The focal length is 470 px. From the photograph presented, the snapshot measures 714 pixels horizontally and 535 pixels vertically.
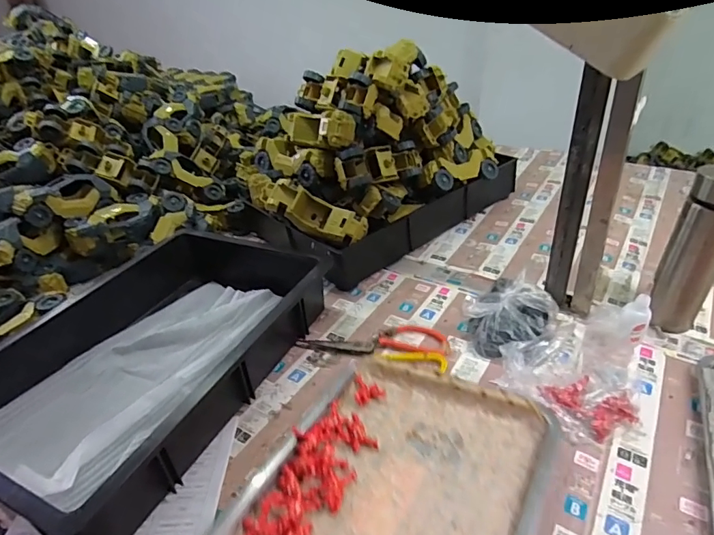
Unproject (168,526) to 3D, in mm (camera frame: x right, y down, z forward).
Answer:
(-188, 259, 470)

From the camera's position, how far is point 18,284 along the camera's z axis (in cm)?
78.6

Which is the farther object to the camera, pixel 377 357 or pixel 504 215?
pixel 504 215

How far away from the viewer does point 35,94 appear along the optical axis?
40.38 inches

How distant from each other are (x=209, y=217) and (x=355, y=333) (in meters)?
0.438

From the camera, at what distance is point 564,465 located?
0.479 meters

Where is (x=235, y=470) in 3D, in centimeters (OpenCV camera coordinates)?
(-13.2, 22.1, 51.4)

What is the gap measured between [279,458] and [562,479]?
0.290m

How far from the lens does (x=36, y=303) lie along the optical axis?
71.9 cm

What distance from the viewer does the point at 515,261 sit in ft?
2.558

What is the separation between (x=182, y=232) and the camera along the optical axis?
2.681 ft

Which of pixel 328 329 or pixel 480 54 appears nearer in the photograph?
pixel 328 329

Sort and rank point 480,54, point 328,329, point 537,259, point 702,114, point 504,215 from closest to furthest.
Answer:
point 328,329, point 537,259, point 504,215, point 702,114, point 480,54

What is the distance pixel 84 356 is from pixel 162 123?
61.8cm

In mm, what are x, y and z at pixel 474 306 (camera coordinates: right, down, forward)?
(155, 51, 625)

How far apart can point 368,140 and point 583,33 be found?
417 mm

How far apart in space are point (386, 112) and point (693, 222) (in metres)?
0.454

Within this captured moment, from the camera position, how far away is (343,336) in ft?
2.204

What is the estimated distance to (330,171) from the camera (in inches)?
30.50

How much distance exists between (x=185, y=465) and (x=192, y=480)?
18 mm

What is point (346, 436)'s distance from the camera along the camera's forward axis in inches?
20.51

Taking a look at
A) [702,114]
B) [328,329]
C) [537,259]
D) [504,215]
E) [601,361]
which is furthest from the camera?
[702,114]

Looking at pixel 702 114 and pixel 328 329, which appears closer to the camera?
pixel 328 329
